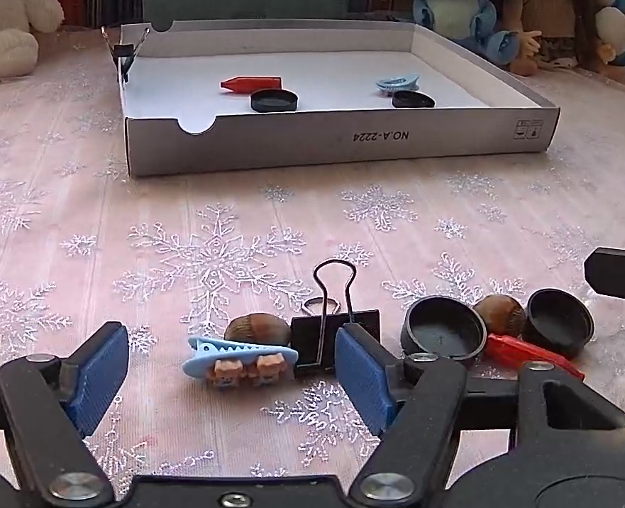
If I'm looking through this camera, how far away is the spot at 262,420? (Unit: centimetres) 17.3 cm
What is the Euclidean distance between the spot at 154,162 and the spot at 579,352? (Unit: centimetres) 23.1 cm
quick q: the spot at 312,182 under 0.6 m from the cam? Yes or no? Yes
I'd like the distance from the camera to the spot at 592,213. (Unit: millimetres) 310 mm
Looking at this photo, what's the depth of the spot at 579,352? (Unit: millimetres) 206 mm
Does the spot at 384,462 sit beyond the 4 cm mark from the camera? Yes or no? Yes
